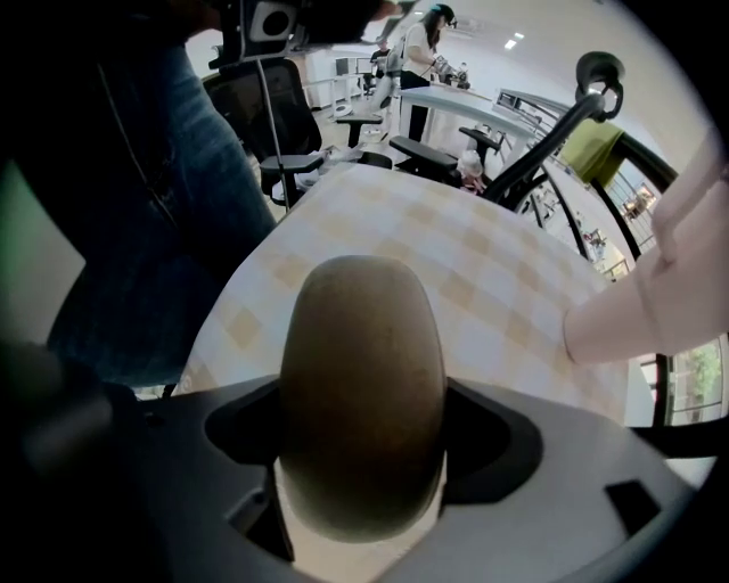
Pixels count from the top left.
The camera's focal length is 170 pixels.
The tablecloth seen at (480,263) is at a depth of 15.8 centimeters.
In camera coordinates, the surface at (399,190) has a depth of 20.6 centimeters.
The surface at (395,425) is at a depth of 7.4 centimeters.
Relative to the camera, the case seen at (362,375) sits at a depth of 8.3 centimeters.
Looking through the camera, the surface at (332,392) is about 8.0 centimeters away.
Relative to the camera, the surface at (212,343) sits at a depth of 12.9 centimeters.
The depth of the surface at (302,255) is 16.5 centimeters.
The depth at the surface at (513,358) is 11.8 centimeters.
